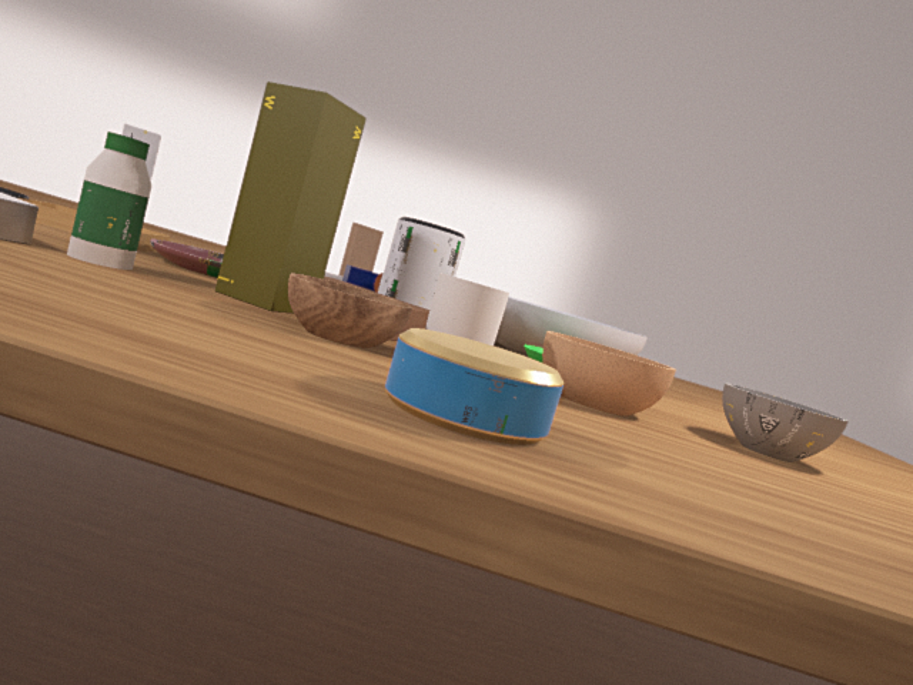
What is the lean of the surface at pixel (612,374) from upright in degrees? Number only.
10
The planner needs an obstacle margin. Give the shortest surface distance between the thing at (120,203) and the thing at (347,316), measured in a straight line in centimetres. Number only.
14.0
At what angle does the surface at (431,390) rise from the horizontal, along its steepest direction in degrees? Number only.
90
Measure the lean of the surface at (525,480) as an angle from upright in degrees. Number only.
90
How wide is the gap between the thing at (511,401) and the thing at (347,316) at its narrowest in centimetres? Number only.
8.7
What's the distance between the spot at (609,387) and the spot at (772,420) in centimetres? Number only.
12.6
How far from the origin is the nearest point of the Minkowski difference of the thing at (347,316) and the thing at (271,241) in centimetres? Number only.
2.8
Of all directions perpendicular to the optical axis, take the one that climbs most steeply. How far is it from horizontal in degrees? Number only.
84
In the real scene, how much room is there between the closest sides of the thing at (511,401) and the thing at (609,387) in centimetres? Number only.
12.1
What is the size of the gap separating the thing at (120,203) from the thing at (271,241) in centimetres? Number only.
6.5
